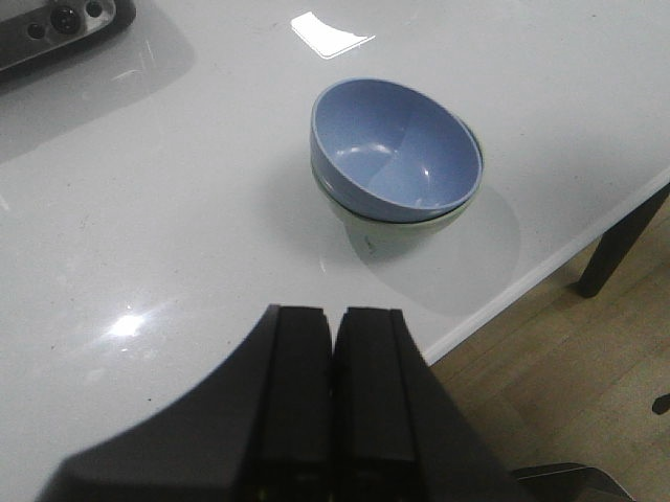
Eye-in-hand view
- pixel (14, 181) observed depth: 46.0 cm
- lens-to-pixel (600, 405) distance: 108.6 cm
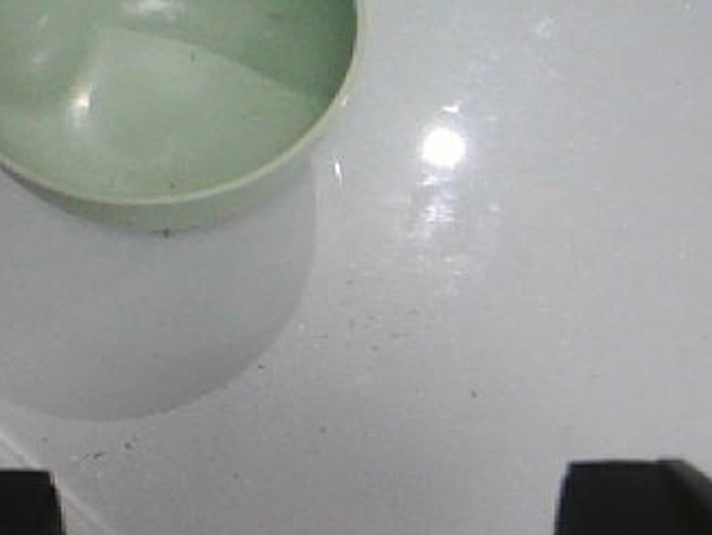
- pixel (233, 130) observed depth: 37.1 cm
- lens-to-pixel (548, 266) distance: 37.1 cm
